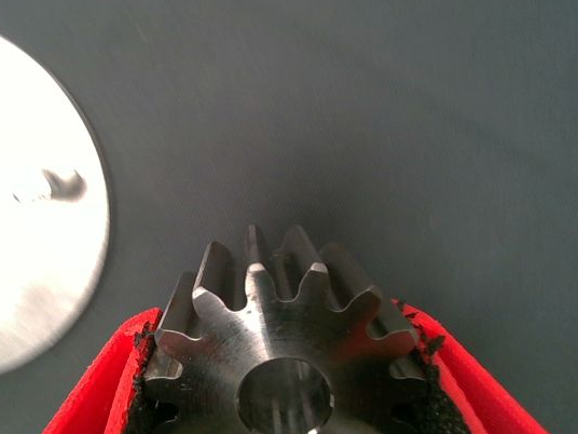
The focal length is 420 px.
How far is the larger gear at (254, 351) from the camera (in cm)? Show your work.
Actual size ≈ 4.5 cm
Edge pixels: (155, 351), (411, 351)
Apparent size = 411 - 155 = 256 px
Depth = focal length × actual size / apparent size = 420 × 4.5 / 256 = 7.4 cm
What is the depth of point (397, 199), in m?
0.163
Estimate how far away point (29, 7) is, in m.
0.148
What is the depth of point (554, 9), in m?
0.154
